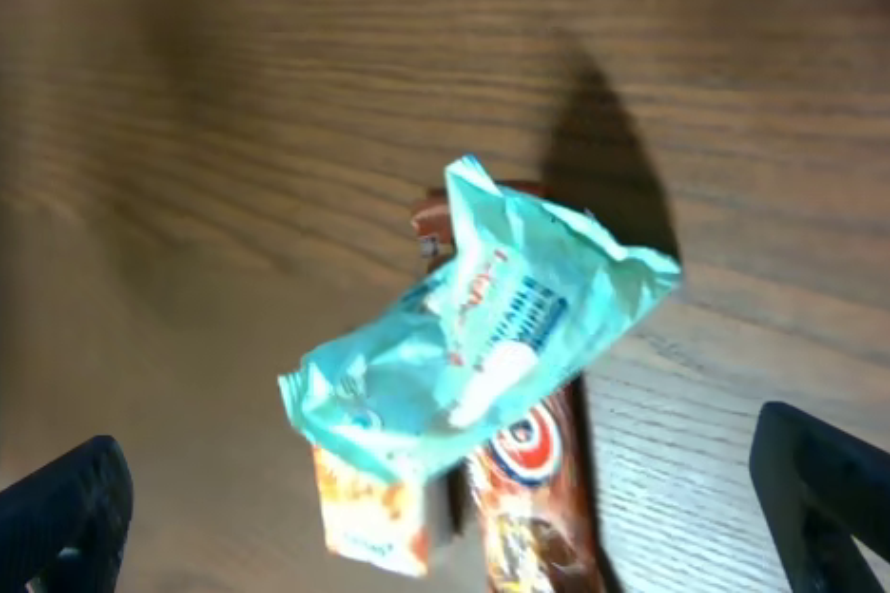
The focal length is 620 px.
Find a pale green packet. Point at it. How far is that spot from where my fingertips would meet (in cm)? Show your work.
Where the fingertips would meet: at (421, 474), depth ≈ 9.5 cm
Pale green packet: at (409, 390), depth ≈ 19.3 cm
Forward = object depth - fingertip depth = 19.3 - 9.5 = 9.8 cm
Right of the fingertips ≈ -0.4 cm
Down from the fingertips ≈ 1.0 cm
Distance = √(forward² + right² + down²) = √(9.8² + (-0.4)² + 1.0²) = 9.9 cm
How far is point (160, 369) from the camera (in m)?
0.352
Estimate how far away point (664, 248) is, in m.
0.199
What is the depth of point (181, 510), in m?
0.356
